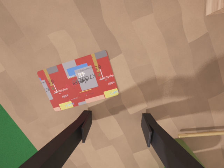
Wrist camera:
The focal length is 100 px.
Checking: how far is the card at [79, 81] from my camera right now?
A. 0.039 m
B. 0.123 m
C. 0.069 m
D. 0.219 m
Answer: B. 0.123 m
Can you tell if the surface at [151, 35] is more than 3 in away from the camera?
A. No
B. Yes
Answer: B. Yes
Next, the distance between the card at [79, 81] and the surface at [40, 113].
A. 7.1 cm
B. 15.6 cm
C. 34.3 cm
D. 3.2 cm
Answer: A. 7.1 cm
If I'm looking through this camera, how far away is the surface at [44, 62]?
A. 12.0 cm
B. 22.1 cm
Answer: A. 12.0 cm
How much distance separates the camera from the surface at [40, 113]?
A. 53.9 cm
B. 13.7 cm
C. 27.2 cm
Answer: B. 13.7 cm
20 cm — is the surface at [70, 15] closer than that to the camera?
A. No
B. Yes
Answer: B. Yes
